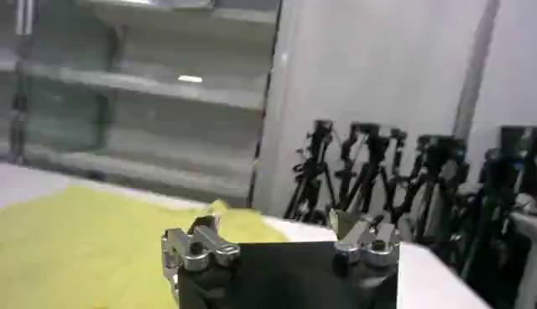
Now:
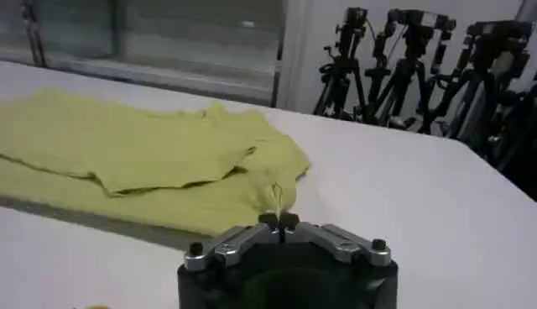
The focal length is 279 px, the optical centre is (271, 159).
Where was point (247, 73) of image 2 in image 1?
[225, 169]
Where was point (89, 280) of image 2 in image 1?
out of view
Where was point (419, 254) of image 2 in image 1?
out of view
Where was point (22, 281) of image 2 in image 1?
out of view
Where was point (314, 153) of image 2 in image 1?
hidden
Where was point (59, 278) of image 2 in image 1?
out of view
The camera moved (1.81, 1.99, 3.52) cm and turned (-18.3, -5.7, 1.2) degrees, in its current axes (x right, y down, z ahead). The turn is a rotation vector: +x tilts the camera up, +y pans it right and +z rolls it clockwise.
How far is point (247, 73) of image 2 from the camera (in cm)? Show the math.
In image 1: (225, 169)
Lens distortion: small
With the camera's turn undone = (225, 169) rotated by (18.3, 5.7, -1.2) degrees = (251, 79)
Disparity in y = 79 - 73 = 6 px, too small to triangulate
Estimated depth ~ 135.3 cm
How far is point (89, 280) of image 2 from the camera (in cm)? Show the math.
In image 1: out of view, so can't triangulate
Estimated depth ~ 18.5 cm
